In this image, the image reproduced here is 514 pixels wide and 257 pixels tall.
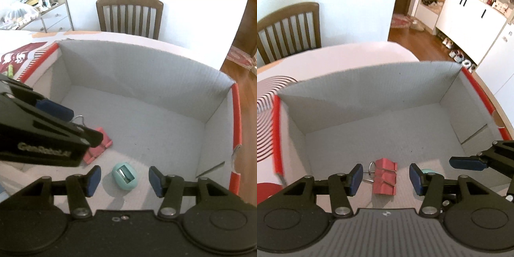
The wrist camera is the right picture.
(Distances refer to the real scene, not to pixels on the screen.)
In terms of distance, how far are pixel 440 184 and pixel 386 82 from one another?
6.10 inches

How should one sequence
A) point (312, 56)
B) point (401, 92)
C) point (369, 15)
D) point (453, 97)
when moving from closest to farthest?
point (401, 92) < point (453, 97) < point (312, 56) < point (369, 15)

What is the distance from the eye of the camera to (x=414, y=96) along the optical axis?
0.252m

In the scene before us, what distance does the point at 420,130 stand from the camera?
0.265 meters

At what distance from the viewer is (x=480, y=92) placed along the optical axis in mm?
192

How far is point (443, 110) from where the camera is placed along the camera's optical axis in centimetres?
29.4

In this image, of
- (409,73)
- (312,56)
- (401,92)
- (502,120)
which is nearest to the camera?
(409,73)

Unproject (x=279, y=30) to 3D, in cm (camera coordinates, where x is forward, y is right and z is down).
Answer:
(60.4, -67.7, -63.9)

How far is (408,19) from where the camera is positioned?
213.5 cm

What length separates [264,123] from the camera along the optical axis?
8.62 inches

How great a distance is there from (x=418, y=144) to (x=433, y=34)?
99.71 inches

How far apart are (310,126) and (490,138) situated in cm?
28.6

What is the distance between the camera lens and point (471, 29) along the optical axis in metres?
1.336

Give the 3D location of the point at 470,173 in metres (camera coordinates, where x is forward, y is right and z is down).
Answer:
(0.237, 0.161, 0.084)

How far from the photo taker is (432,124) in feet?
0.903

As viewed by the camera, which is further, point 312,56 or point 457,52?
point 457,52

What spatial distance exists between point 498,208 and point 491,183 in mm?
203

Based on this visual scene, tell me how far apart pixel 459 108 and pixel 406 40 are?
199.0cm

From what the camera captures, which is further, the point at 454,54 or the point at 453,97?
the point at 454,54

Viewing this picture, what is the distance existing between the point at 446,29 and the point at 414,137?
2.273 meters

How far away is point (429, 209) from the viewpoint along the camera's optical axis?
0.195 ft

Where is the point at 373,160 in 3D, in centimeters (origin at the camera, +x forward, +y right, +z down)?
(22.8, -1.9, 5.0)

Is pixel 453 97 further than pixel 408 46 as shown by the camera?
No
